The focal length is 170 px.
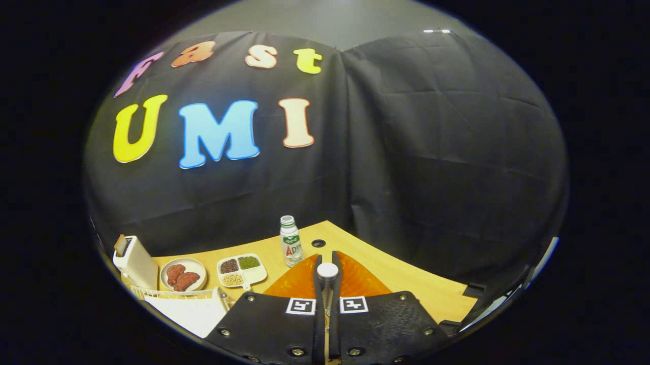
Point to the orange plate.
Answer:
(355,281)

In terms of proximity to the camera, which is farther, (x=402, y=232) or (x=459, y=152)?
(x=402, y=232)

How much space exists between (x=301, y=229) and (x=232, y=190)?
358 mm

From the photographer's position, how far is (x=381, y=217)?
0.883m

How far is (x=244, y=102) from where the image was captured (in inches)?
22.77

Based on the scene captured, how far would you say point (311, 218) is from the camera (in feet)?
2.959

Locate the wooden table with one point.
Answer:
[406,277]

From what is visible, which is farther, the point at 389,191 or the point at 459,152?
the point at 389,191

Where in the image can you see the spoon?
(327, 277)

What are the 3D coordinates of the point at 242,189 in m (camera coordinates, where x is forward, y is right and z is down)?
(0.652, -0.376, 0.001)

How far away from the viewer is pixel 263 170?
706 mm

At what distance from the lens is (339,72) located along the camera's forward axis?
0.846m

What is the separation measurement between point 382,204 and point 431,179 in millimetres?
316

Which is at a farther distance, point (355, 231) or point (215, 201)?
point (355, 231)

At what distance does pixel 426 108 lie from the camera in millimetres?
580

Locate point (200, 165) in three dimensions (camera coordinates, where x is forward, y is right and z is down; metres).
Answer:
(0.510, -0.510, -0.110)

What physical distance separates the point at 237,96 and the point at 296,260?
0.786 m

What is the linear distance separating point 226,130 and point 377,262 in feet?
2.648

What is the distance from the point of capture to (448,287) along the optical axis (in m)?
0.277

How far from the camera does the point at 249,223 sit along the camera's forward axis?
0.683 metres
